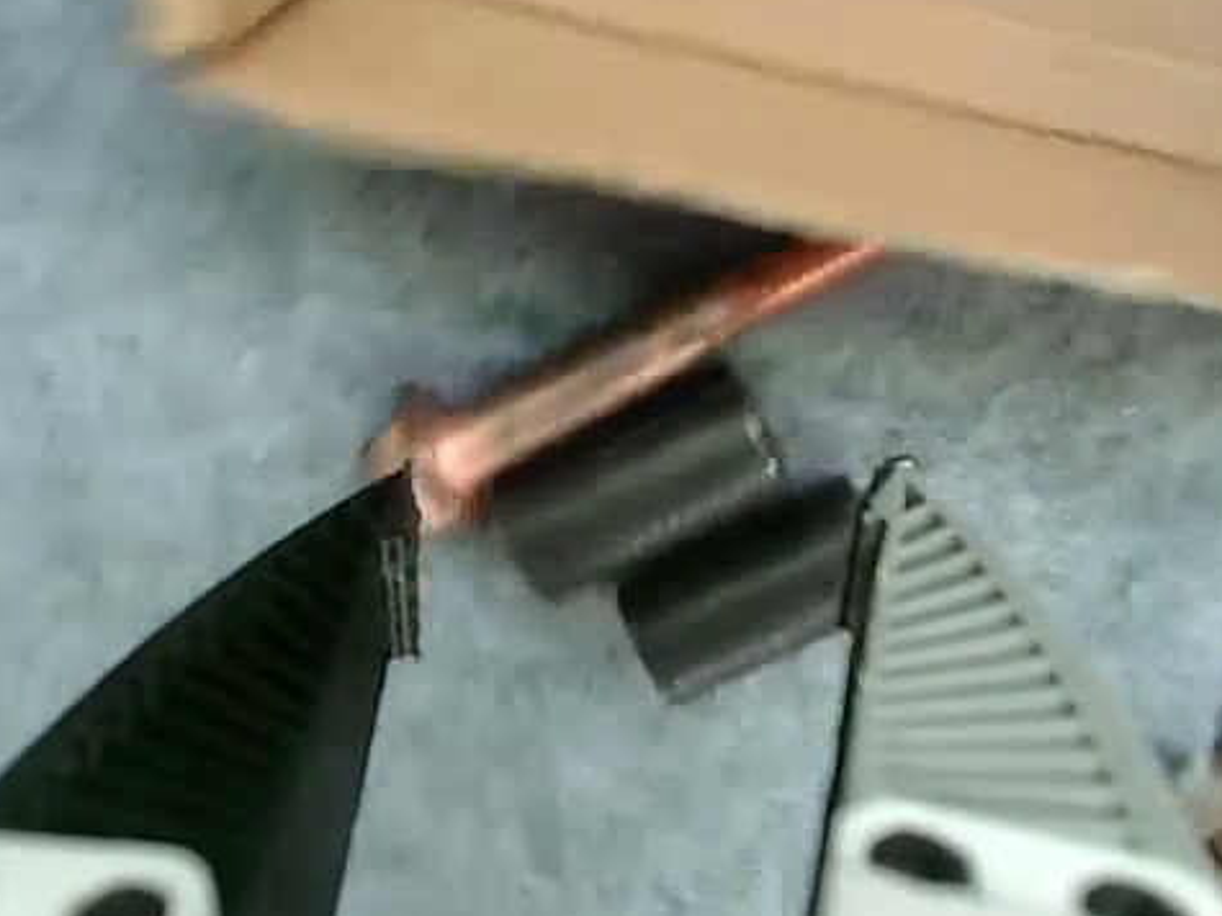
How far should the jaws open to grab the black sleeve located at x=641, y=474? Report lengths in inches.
around 0.7 inches
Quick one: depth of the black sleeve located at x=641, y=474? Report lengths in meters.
around 0.141 meters
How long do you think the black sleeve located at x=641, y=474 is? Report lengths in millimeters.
around 36 millimeters
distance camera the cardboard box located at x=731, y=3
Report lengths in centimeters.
around 12.9 centimeters
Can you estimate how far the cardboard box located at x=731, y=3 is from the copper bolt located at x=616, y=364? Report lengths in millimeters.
around 44 millimeters
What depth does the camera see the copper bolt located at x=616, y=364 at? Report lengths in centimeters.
around 14.2 centimeters
